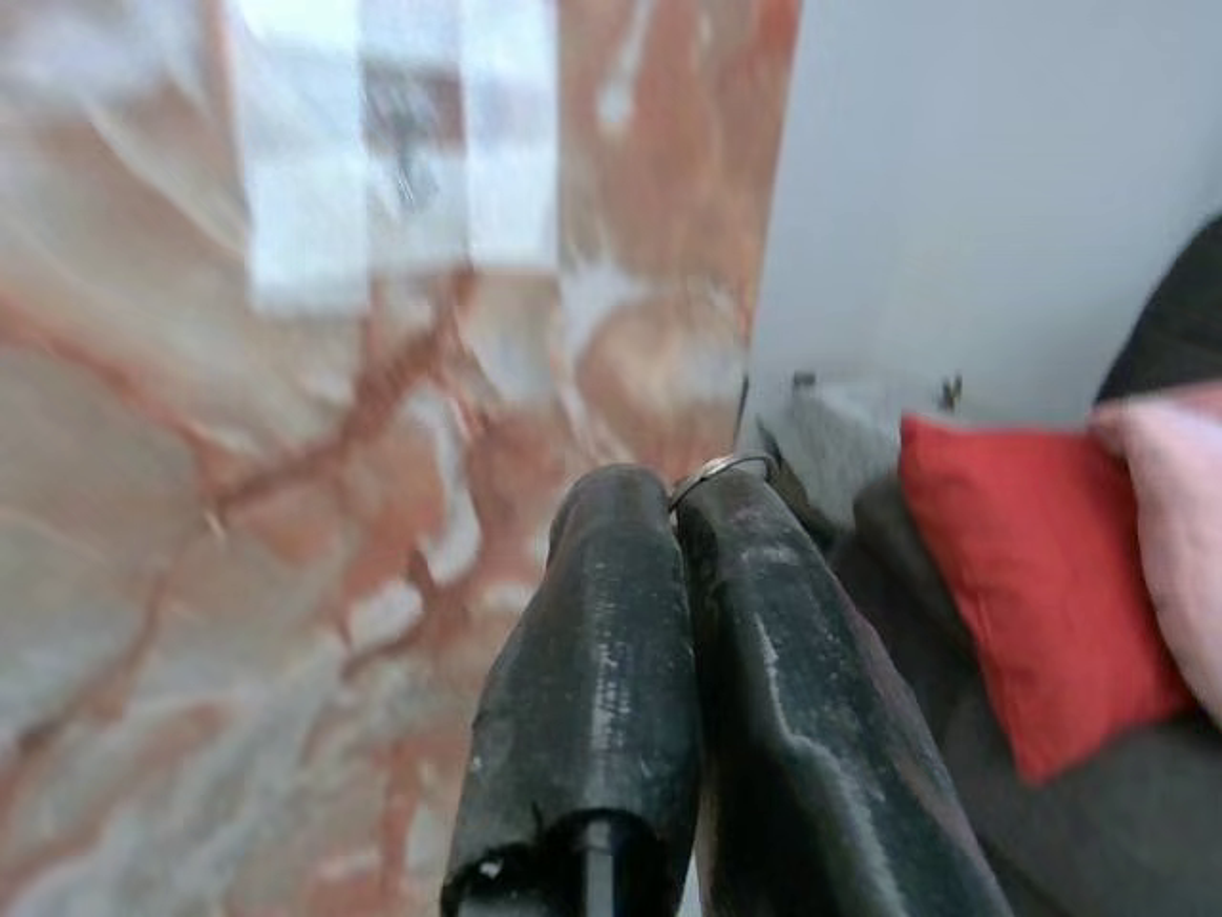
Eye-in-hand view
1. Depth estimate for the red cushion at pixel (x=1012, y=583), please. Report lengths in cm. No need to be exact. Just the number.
80
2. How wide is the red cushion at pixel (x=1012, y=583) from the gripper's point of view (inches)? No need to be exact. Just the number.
8
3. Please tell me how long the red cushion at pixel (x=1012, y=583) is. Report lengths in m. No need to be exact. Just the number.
0.35
